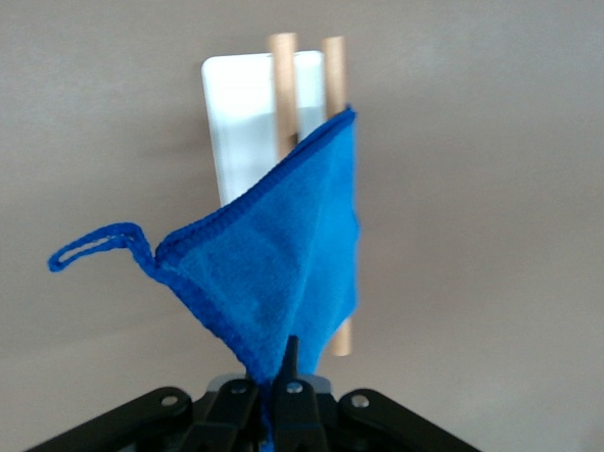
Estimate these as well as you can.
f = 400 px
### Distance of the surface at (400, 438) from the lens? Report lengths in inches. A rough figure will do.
about 4 inches

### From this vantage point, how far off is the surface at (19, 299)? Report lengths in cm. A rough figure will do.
about 34 centimetres

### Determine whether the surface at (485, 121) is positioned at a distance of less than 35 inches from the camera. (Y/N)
Y

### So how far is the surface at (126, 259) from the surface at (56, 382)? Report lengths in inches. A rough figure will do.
about 5 inches

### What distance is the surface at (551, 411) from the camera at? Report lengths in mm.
about 592 millimetres

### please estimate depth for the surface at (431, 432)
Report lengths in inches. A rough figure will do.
about 4 inches

